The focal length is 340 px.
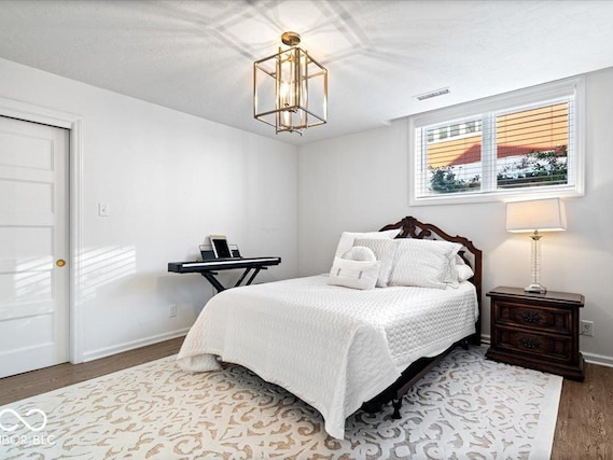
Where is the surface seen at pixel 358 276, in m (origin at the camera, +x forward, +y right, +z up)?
(2.72, 0.42, -0.38)

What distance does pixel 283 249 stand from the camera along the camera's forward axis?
4.82 meters

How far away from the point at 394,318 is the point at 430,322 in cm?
46

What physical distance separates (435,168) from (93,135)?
11.3 feet

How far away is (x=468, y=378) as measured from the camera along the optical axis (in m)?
2.45

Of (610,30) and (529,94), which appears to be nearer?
(610,30)

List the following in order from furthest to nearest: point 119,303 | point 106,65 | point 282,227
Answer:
1. point 282,227
2. point 119,303
3. point 106,65

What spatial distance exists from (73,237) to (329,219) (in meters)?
2.88

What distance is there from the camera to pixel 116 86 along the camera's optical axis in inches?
121

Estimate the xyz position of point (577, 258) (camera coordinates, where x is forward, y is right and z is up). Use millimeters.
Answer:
(2804, 2321, -240)

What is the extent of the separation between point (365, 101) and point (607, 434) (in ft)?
9.92

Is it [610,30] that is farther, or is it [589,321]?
[589,321]

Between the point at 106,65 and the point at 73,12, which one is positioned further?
the point at 106,65

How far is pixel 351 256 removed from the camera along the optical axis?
296cm

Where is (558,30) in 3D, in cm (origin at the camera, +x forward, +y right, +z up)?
(211, 162, 128)

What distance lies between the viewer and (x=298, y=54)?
213cm

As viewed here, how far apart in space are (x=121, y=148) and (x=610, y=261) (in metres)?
4.39

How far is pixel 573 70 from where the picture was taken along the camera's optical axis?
264 centimetres

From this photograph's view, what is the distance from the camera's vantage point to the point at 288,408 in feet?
6.80

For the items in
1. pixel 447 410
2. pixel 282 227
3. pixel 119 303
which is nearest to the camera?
pixel 447 410

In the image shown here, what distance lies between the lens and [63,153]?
9.70 ft

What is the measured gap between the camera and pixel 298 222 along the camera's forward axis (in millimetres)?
5025

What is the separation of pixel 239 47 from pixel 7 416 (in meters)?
2.74
